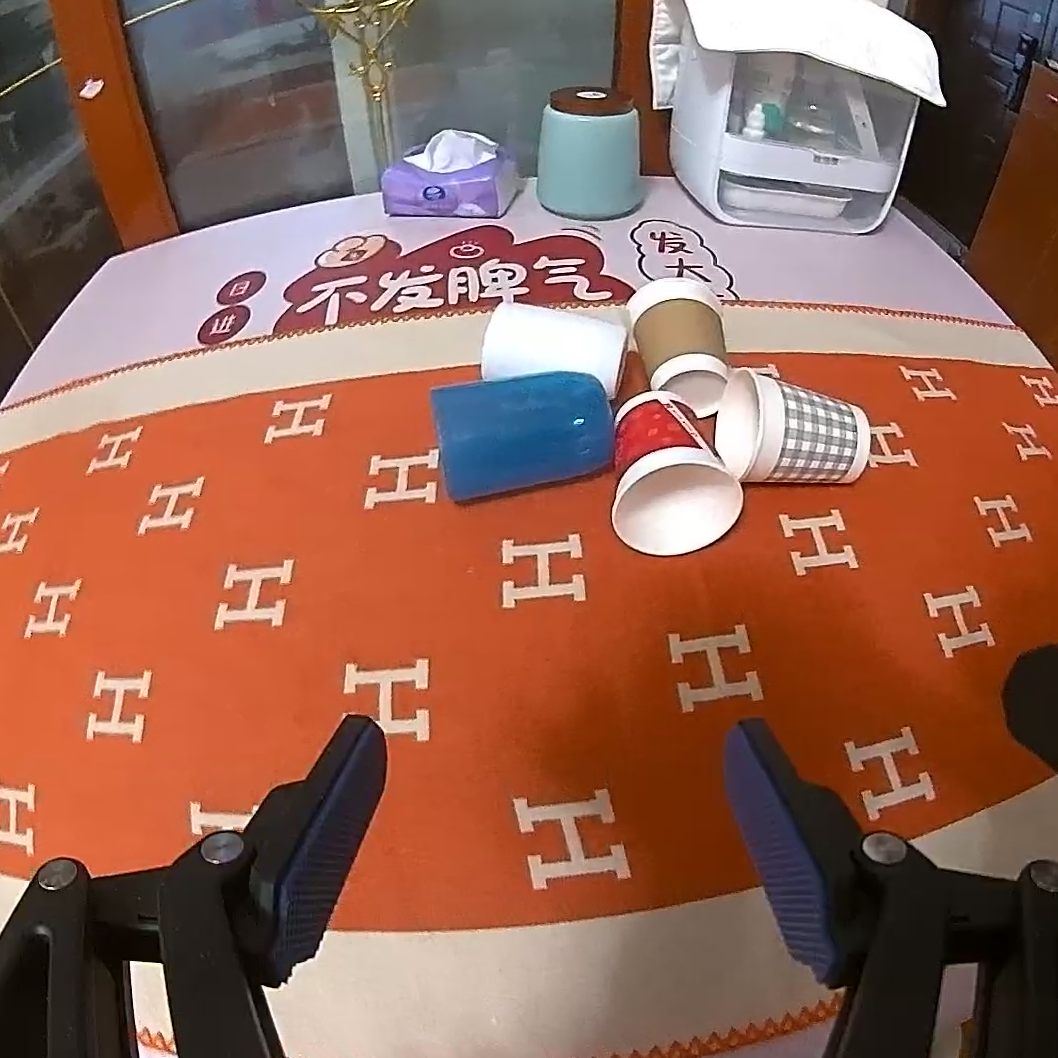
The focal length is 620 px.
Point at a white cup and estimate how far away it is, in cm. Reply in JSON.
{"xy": [553, 344], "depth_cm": 39.5}
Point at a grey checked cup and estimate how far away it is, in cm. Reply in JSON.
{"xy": [793, 429], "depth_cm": 34.8}
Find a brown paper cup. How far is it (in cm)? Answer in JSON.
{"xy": [678, 334], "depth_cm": 39.8}
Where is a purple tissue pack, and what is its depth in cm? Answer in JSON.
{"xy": [448, 179], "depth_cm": 57.9}
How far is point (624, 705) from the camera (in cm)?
31.7
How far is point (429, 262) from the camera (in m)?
0.560
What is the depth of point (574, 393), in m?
0.362
